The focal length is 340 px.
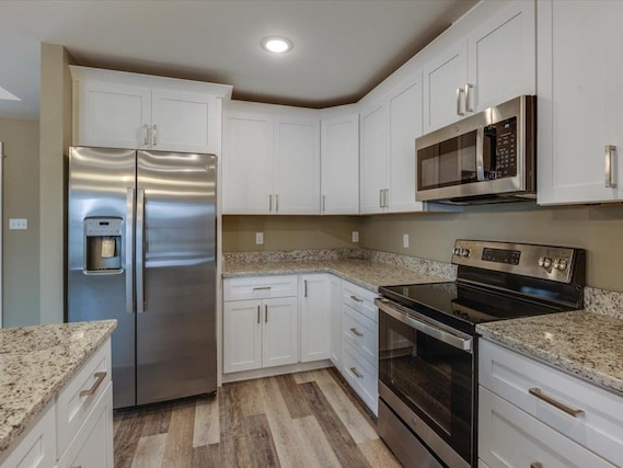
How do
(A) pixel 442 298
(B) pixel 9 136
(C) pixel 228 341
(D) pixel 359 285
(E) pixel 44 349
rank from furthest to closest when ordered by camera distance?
1. (B) pixel 9 136
2. (C) pixel 228 341
3. (D) pixel 359 285
4. (A) pixel 442 298
5. (E) pixel 44 349

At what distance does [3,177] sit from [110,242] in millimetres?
2388

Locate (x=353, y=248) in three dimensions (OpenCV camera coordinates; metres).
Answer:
(0.44, 0.15, 3.51)

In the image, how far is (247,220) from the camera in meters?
3.22

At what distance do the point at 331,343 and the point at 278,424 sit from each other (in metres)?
0.84

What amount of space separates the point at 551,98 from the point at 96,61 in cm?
279

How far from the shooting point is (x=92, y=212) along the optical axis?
220cm

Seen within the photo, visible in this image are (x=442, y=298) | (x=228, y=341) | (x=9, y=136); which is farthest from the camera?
(x=9, y=136)

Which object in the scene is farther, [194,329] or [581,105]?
[194,329]

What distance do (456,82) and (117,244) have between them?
2263 millimetres

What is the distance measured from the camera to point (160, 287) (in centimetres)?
231

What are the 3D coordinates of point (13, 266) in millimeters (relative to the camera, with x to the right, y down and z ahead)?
(-3107, 343, 3655)

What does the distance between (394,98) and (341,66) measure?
462mm

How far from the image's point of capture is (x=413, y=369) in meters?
1.64

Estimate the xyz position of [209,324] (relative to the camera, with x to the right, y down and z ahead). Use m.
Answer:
(-0.72, 0.65, 2.44)

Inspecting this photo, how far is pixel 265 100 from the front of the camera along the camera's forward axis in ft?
10.3

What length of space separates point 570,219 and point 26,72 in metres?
3.68

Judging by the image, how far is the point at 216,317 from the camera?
2467mm

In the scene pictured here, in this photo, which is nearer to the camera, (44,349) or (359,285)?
(44,349)

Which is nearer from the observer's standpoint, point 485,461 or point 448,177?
point 485,461

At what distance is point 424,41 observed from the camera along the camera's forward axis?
2.11 m

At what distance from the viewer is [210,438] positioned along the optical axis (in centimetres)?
203

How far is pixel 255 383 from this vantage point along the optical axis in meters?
2.72
